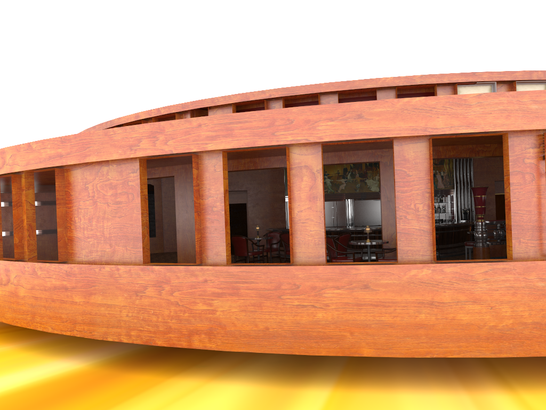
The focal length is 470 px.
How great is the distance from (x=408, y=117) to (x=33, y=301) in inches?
246

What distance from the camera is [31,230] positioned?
7.73 m

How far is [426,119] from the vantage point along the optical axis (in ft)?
17.6

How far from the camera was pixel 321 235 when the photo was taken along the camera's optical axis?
5.81 metres

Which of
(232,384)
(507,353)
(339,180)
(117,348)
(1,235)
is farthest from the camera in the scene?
(339,180)

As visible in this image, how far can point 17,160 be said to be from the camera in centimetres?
767

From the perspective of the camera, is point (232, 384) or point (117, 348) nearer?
point (232, 384)

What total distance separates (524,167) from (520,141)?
306 mm

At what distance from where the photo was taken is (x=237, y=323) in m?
5.88

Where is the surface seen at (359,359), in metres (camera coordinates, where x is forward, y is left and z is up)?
(6.80, -1.24, -2.12)

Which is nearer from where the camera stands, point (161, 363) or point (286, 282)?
point (286, 282)

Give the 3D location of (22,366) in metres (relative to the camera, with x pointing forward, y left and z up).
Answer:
(7.05, 3.73, -2.31)

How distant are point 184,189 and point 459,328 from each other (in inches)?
229

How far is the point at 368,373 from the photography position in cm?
618

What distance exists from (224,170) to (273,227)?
37.2 ft

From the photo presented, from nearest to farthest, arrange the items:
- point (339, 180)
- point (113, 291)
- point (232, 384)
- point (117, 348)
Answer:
point (232, 384) < point (113, 291) < point (117, 348) < point (339, 180)

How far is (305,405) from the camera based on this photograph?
5.26m

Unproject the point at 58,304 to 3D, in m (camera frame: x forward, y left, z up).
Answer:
(7.14, 3.24, -1.40)

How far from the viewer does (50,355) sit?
24.9ft

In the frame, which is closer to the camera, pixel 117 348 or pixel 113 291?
pixel 113 291

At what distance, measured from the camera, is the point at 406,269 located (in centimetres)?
541

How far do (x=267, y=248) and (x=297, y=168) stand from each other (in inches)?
191

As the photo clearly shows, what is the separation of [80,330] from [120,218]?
1.75 meters
